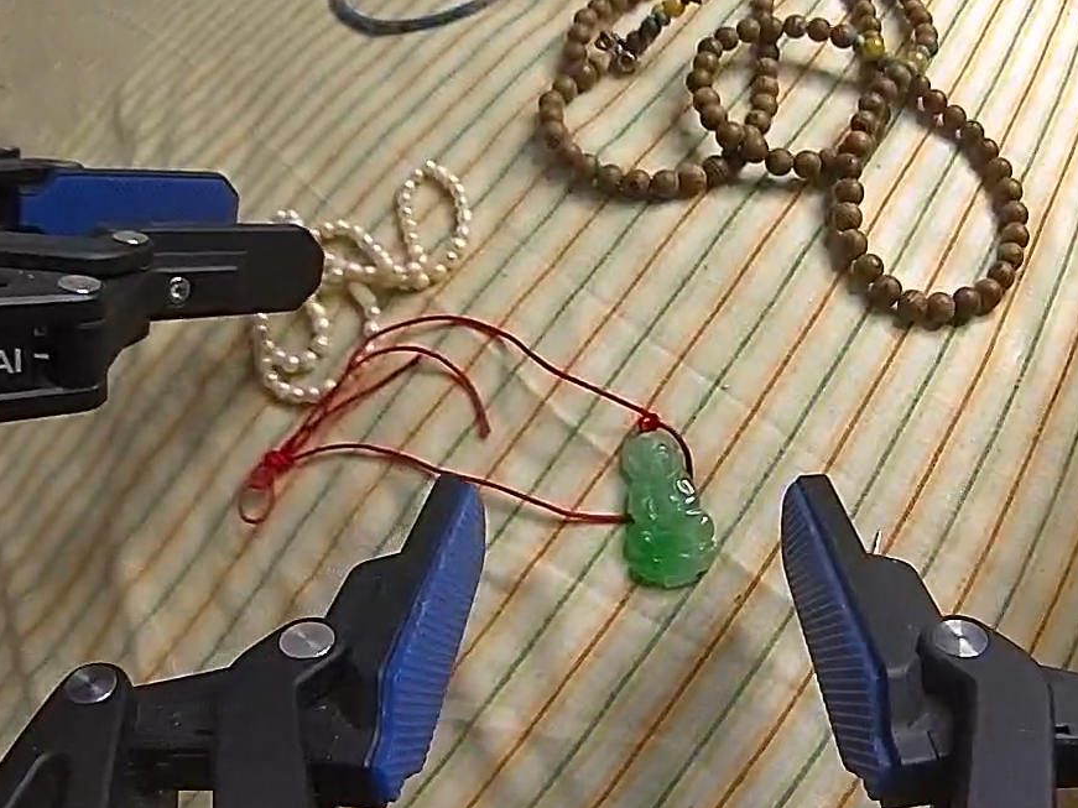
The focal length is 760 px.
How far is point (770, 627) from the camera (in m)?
0.131
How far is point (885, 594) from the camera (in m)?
0.085
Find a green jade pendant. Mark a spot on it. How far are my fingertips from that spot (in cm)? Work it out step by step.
Where the fingertips would meet: pixel (639, 506), depth ≈ 12.9 cm
Green jade pendant: pixel (672, 537), depth ≈ 13.9 cm
Forward = object depth - fingertip depth = 13.9 - 12.9 = 1.0 cm
Right of the fingertips ≈ 0.6 cm
Down from the fingertips ≈ 0.9 cm
Straight-line distance = √(forward² + right² + down²) = √(1.0² + 0.6² + 0.9²) = 1.5 cm
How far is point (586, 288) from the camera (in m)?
0.168
